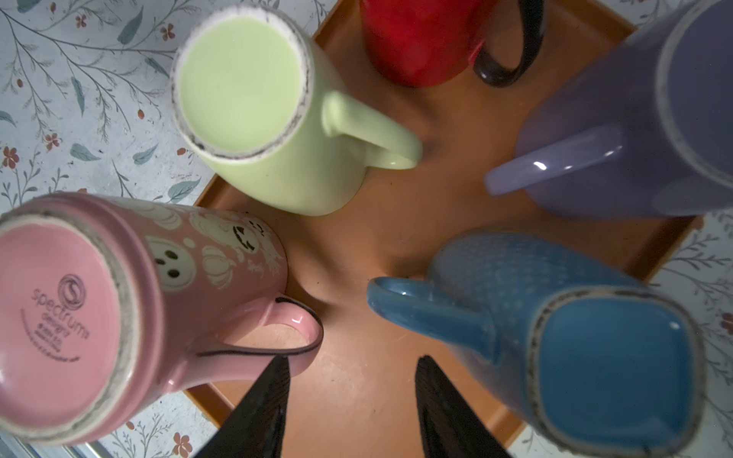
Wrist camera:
To be in the horizontal centre of the wrist-camera image, the purple mug at <624, 144> would need to be nudged to the left.
In the frame, the green mug at <271, 121> relative to the pink mug at <126, 277> is on the right.
For the blue mug at <578, 345> to get to the pink mug at <126, 277>, it must be dragged across the image to the left.
